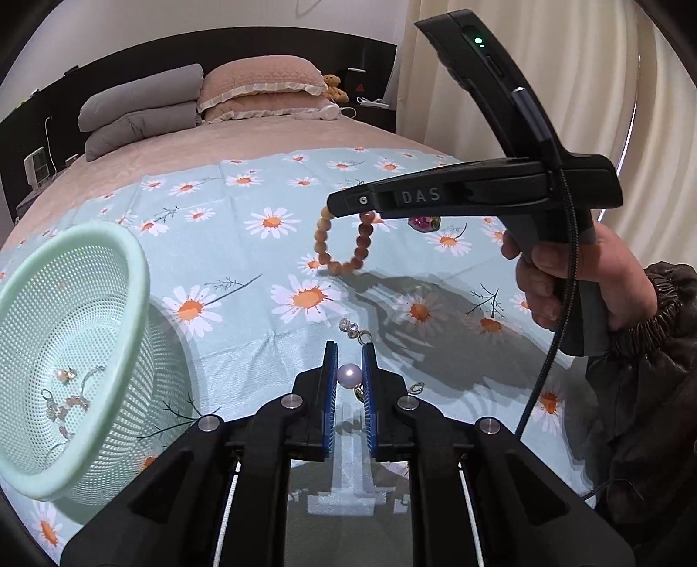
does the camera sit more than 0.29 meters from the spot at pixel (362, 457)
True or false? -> False.
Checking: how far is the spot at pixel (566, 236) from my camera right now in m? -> 0.093 meters.
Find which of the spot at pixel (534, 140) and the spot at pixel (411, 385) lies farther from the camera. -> The spot at pixel (411, 385).
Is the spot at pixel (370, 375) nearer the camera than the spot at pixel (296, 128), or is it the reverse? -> The spot at pixel (370, 375).
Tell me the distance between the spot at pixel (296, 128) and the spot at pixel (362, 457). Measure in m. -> 0.962 meters.
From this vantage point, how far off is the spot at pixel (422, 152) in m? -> 0.719 meters.
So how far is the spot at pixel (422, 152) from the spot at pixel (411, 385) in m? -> 0.736 meters.
